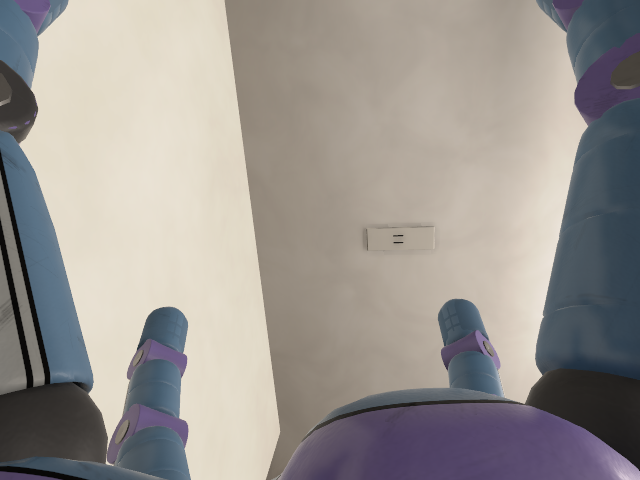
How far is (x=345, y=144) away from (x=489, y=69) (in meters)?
0.688

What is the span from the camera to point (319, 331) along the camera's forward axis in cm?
227.5

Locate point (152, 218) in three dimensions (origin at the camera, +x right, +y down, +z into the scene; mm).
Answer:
(-232, -30, 568)

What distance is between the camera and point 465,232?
6.510 feet

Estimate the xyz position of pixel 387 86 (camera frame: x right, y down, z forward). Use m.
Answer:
(0.300, -0.683, 1.824)

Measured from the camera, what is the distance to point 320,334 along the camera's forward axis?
228.0 centimetres

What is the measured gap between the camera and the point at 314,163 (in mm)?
1979

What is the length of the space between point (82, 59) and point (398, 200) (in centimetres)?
166.4

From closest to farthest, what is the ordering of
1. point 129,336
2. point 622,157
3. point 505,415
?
point 505,415
point 622,157
point 129,336

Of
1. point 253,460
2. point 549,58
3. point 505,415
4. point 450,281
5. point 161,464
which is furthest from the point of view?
point 450,281

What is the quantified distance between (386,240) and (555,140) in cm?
86.3

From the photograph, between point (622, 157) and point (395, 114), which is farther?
point (395, 114)

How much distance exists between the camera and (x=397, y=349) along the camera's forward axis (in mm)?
2243

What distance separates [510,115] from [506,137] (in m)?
0.094

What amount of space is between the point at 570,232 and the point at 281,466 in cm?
296.7

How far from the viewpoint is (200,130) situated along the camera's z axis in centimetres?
72.6

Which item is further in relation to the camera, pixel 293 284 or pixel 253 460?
pixel 293 284

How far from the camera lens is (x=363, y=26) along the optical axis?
1.761 metres

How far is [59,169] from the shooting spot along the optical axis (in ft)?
1.334

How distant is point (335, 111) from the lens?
6.196ft

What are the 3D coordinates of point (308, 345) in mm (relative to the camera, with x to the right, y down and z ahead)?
(-65, 596, 2314)

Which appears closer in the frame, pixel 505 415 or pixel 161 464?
pixel 505 415

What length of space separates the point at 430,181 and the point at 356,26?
29.82 inches
